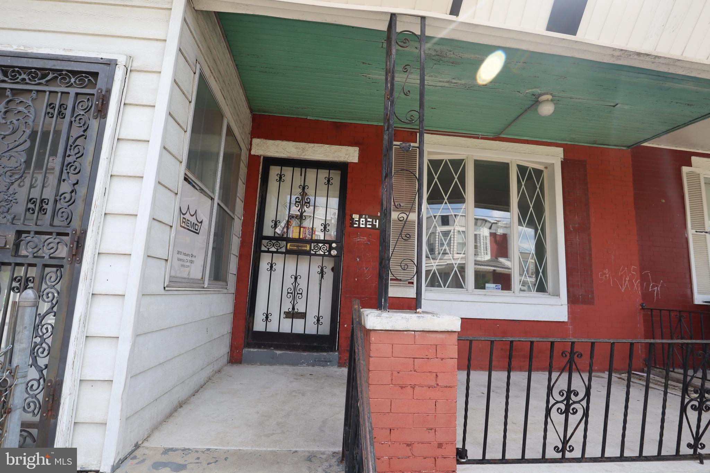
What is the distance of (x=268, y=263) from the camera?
4648 mm

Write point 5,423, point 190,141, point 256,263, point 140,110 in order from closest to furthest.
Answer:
point 5,423 < point 140,110 < point 190,141 < point 256,263

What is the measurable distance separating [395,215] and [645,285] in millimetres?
3825

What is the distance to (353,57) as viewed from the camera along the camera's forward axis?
3383 millimetres

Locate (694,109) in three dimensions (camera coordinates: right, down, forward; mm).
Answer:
(3970, -1485, 4059)

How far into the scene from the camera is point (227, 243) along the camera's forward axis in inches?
157

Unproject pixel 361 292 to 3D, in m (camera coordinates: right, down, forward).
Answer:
(0.09, 0.74, 4.52)

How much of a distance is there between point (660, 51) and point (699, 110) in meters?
2.00

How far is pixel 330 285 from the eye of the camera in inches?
184

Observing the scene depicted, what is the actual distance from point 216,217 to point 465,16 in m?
2.73

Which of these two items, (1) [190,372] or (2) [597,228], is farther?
(2) [597,228]

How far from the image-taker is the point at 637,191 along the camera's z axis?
17.2ft

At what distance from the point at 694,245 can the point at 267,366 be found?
21.1 feet

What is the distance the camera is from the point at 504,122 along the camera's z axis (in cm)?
462

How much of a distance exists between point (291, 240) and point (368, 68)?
229cm

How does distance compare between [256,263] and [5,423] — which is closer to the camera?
[5,423]

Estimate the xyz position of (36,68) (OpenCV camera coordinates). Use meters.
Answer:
(-2.06, -1.09, 2.24)

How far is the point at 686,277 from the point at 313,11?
622 cm

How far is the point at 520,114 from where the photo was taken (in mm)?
4387

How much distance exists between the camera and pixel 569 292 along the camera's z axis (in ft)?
16.0

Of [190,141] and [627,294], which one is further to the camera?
[627,294]

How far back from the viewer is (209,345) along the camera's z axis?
3.52 meters

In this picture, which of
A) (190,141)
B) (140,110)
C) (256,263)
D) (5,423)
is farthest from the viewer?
(256,263)
